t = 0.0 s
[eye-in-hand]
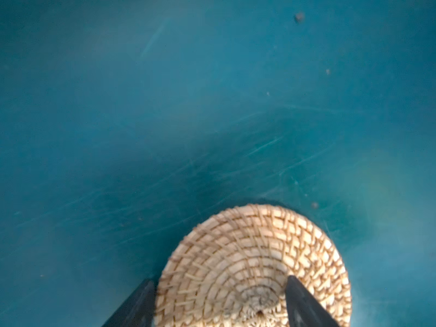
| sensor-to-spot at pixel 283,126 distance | 100 mm |
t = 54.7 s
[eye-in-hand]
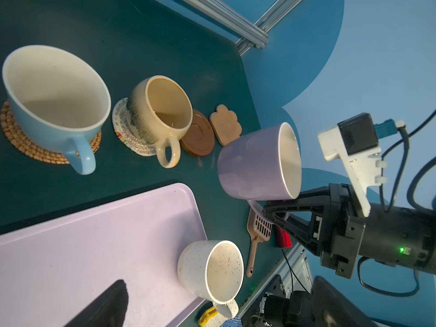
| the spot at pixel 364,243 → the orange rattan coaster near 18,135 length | 421 mm |
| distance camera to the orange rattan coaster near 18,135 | 236 mm |
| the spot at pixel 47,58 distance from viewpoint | 199 mm |
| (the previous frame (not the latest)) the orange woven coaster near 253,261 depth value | 84 mm |
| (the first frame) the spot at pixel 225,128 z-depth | 98 mm |
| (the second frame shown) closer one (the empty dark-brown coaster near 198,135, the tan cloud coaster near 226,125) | the empty dark-brown coaster |
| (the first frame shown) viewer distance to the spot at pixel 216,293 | 82 mm |
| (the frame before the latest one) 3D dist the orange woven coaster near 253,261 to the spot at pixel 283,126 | 66 mm |
